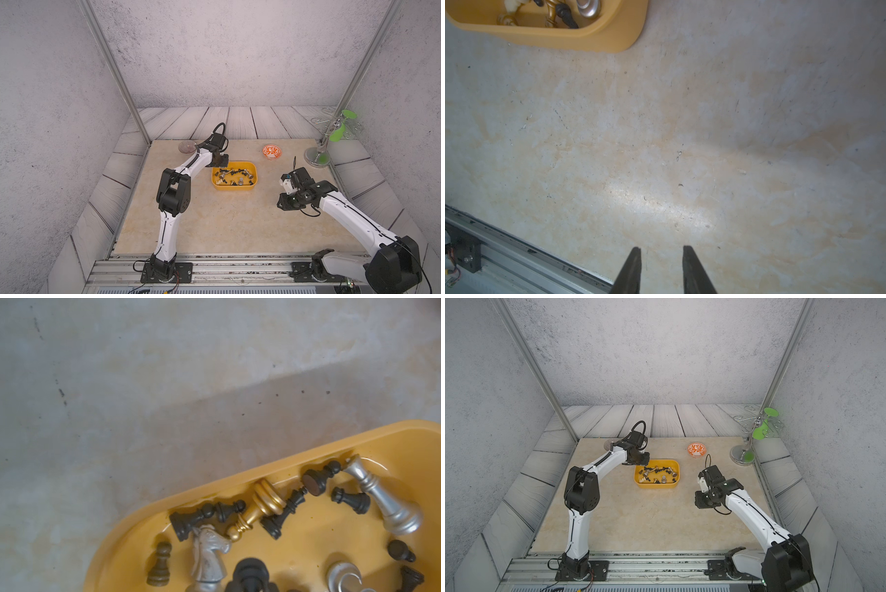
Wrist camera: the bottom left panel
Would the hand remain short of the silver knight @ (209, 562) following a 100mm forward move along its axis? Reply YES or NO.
NO.
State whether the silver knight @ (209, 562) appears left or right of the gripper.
The answer is left.
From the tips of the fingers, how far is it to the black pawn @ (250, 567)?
The gap is 7mm.
